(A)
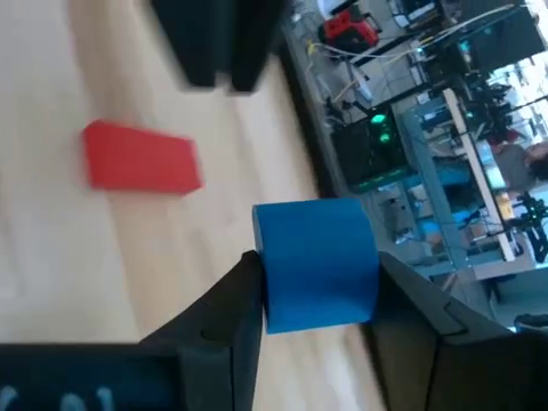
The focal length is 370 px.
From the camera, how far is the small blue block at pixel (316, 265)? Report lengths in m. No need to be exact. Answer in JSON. {"value_m": 0.09}
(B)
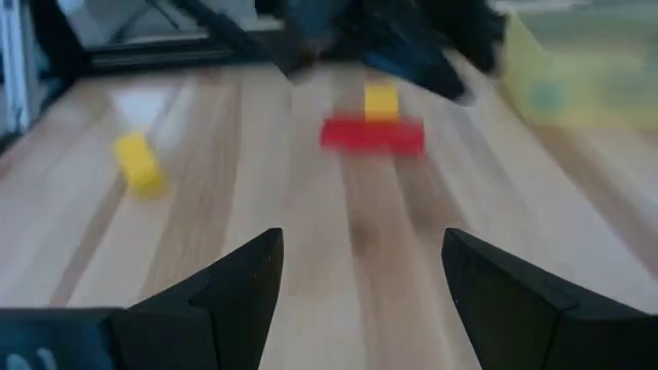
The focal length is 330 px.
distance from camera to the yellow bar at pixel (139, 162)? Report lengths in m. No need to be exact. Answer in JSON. {"value_m": 0.28}
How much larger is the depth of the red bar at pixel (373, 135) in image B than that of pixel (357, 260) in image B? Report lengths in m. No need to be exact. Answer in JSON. {"value_m": 0.08}
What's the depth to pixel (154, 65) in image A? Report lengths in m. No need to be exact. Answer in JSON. {"value_m": 0.24}
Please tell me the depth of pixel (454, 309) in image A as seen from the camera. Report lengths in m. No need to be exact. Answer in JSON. {"value_m": 0.07}
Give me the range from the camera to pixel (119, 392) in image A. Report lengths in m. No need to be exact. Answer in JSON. {"value_m": 0.04}
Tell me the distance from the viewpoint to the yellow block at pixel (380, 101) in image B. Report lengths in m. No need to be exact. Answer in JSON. {"value_m": 0.31}
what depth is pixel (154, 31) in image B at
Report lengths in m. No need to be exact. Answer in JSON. {"value_m": 0.47}
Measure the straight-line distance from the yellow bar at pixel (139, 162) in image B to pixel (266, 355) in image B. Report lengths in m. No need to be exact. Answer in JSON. {"value_m": 0.20}
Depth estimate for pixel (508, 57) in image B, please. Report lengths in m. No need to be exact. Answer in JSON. {"value_m": 0.35}
